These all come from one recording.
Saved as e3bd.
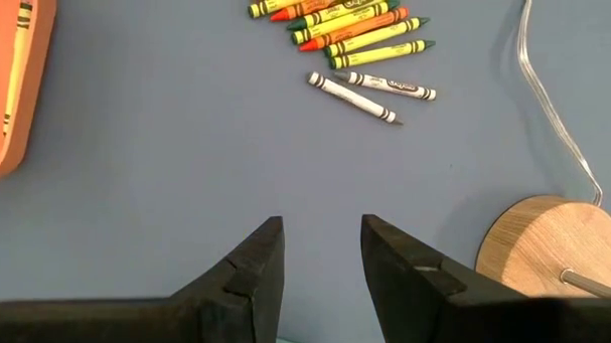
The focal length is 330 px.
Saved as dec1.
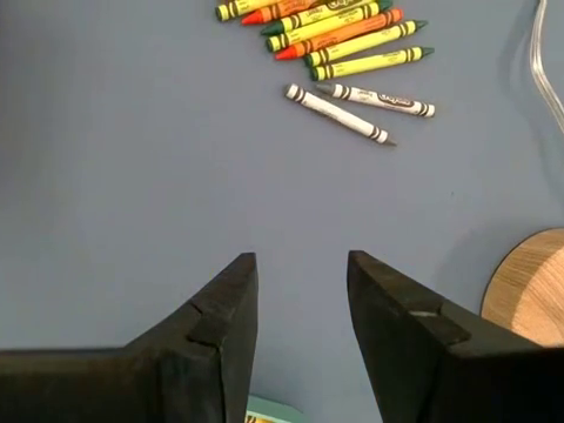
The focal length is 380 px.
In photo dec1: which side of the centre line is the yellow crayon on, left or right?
right
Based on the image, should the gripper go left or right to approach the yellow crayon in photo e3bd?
right
